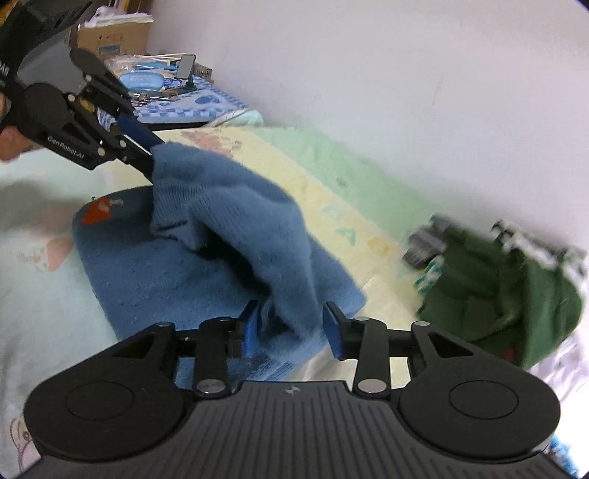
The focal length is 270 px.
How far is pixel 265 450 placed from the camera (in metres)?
0.039

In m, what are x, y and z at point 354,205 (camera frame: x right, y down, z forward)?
(0.098, -0.061, 0.434)

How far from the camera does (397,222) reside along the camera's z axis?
43.6 centimetres

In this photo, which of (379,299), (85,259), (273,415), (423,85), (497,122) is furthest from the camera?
(423,85)

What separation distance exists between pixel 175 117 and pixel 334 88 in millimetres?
390

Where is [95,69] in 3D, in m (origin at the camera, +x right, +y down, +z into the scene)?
(-0.176, -0.155, 0.160)

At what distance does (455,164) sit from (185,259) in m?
0.515

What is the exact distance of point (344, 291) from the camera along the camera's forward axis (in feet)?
0.568

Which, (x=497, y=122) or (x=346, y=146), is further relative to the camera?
(x=346, y=146)

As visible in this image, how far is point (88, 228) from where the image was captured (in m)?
0.177

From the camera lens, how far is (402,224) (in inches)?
17.29

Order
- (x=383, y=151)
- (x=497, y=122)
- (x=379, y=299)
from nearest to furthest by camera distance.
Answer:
(x=379, y=299)
(x=497, y=122)
(x=383, y=151)

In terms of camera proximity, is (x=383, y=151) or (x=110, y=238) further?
(x=383, y=151)

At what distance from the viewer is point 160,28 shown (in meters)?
1.095

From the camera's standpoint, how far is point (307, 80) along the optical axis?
0.645 m

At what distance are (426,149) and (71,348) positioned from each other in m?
0.621

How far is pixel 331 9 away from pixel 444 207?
574mm

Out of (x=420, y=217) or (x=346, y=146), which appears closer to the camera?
(x=420, y=217)

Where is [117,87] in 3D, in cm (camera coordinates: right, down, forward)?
(-16.5, -14.7, 18.9)

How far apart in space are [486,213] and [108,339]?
0.595 m

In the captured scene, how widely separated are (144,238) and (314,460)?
0.194 metres

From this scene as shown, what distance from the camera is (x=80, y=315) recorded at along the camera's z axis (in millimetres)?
152

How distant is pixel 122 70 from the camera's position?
70.4 centimetres
